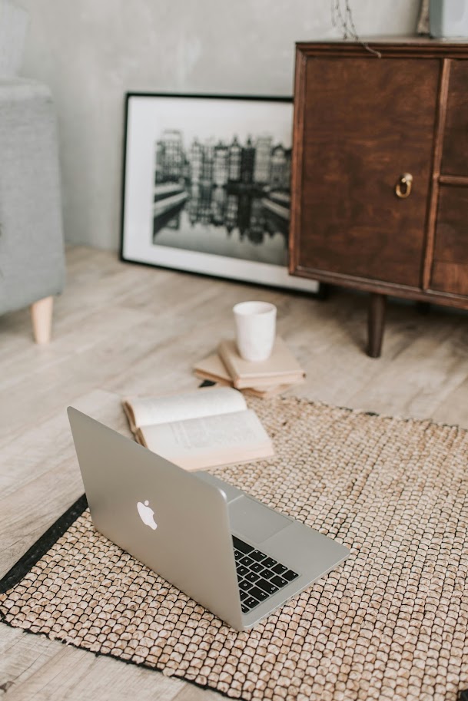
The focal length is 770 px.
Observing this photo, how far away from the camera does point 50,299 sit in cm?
203

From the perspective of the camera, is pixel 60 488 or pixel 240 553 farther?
pixel 60 488

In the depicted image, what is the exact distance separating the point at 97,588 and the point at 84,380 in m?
0.77

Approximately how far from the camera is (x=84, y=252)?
293 cm

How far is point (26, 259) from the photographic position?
6.23 ft

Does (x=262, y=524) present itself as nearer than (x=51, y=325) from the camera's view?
Yes

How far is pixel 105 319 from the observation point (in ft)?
7.33

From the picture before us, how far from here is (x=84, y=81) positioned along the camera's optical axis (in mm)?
2809

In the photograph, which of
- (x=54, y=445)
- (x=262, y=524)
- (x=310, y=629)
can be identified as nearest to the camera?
(x=310, y=629)

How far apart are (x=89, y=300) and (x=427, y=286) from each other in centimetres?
109

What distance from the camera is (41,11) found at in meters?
2.80

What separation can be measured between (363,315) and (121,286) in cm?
81

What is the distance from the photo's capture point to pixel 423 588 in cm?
115

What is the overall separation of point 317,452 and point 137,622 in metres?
0.56

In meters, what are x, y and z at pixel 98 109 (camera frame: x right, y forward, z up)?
(-0.50, 2.81, 0.89)

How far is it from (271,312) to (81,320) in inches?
28.1

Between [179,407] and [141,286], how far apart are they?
1045 millimetres

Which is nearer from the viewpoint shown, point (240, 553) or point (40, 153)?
point (240, 553)

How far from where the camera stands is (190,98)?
2.54 meters

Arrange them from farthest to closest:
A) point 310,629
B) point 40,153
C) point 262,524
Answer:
point 40,153 → point 262,524 → point 310,629

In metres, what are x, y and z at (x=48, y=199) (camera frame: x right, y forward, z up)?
(-0.47, 1.92, 0.38)

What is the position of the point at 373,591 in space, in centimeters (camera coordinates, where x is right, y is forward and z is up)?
(21, 114, -36)

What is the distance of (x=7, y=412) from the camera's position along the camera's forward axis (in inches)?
66.6
